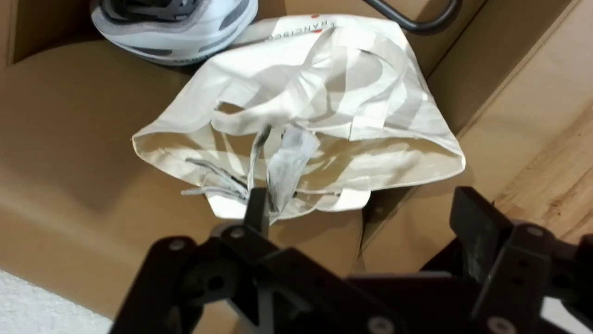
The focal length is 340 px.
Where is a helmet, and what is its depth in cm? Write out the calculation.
Position in the image: (173, 31)
Opposite edges: (100, 32), (240, 32)
Apparent size = 240 - 100 = 140 px
Actual size: about 20.2 cm
Distance = focal length * actual size / apparent size = 340 * 20.2 / 140 = 49.1 cm
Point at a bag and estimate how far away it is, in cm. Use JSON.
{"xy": [303, 117], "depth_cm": 37.0}
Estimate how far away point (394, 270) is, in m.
0.502
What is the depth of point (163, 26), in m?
0.472
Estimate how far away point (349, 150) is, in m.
0.437
